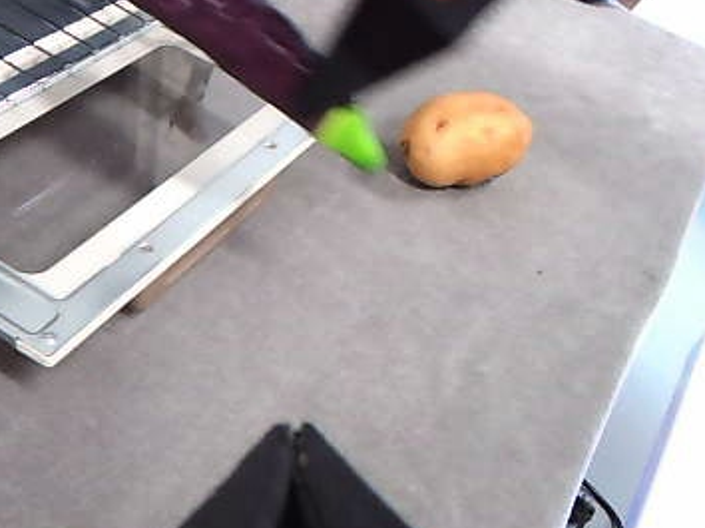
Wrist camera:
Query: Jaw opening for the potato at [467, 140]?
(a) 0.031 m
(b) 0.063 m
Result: (b) 0.063 m
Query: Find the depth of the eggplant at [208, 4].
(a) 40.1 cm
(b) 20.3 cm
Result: (a) 40.1 cm
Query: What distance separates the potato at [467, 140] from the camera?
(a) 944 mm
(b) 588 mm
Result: (b) 588 mm
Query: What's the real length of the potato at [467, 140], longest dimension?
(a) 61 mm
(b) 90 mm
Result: (b) 90 mm
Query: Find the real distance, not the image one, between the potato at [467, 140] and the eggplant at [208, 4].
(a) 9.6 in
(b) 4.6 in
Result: (a) 9.6 in
